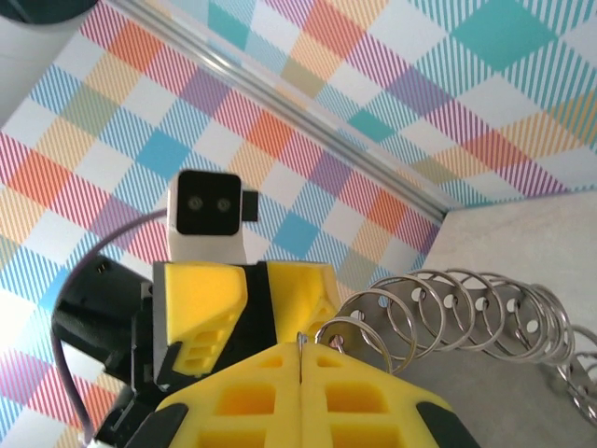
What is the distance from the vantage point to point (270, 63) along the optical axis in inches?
29.83

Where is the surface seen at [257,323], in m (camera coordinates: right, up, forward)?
(-0.021, -0.058, 0.216)

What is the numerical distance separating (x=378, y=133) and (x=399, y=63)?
22.2cm

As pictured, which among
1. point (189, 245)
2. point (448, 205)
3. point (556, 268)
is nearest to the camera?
point (189, 245)

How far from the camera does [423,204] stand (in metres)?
0.938

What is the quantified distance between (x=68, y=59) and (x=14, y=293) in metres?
0.494

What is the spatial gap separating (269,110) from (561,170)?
596mm

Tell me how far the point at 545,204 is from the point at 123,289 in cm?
68.4

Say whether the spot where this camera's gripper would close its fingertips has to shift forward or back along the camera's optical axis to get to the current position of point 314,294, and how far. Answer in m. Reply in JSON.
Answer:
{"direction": "forward", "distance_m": 0.075}

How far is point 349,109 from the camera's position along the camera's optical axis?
0.760 metres

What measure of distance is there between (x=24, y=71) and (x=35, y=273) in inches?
87.62

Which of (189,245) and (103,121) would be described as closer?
(189,245)

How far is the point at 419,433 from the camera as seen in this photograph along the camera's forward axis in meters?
0.055

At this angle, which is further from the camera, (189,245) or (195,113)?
(195,113)

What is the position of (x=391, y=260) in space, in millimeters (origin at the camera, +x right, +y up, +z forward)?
(246, -90, 927)

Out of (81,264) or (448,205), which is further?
(448,205)

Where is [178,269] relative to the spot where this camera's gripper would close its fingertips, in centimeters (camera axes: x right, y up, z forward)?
(-4.9, 1.7, 5.9)

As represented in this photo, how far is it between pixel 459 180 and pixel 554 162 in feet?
0.683

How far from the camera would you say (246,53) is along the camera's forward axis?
0.765 metres

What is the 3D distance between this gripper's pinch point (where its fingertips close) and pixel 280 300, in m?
0.106

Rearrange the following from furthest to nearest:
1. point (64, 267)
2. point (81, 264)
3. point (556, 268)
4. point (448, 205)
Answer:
point (448, 205)
point (64, 267)
point (556, 268)
point (81, 264)

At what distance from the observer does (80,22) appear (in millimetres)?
2615

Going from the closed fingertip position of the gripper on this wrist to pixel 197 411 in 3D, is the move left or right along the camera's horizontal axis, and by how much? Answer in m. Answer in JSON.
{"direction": "left", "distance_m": 0.018}

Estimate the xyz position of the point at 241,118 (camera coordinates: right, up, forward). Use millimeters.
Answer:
(-123, 249, 851)

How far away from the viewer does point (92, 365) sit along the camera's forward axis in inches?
29.25

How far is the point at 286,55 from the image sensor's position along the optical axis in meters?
0.700

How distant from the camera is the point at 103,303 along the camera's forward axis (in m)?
0.254
